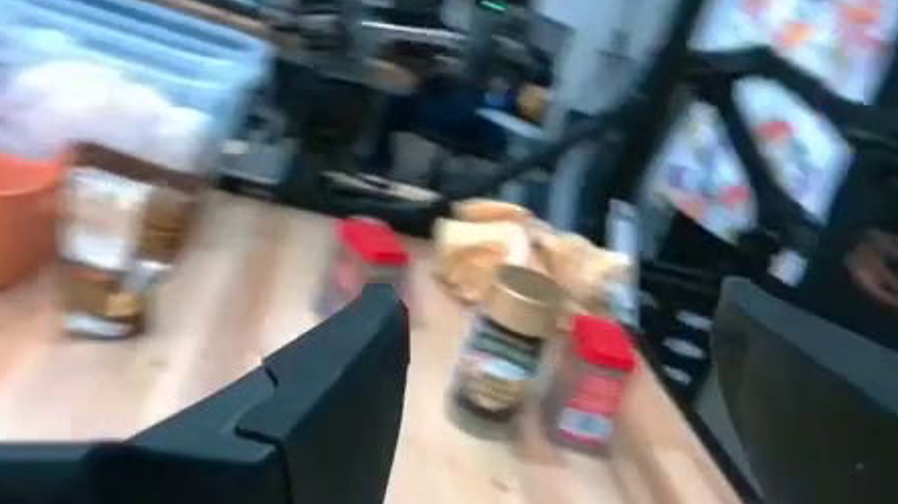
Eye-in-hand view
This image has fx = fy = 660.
how far is the cylinder near column 502, row 349 off the gripper centerline, left or right? Tell me briefly. Close to 0.3 inches left.
The cylinder near column 502, row 349: how far in front of the fingers, along the direction the hand points? Tell me briefly. About 11.4 inches.
how far is the tin near column 593, row 381 away from the gripper tips
Answer in a sentence. It measures 14.9 inches.
How far above or below the gripper's pointing line is the cylinder near column 502, row 349 in the wrist camera image? Tell me briefly. Just 7.5 inches down.
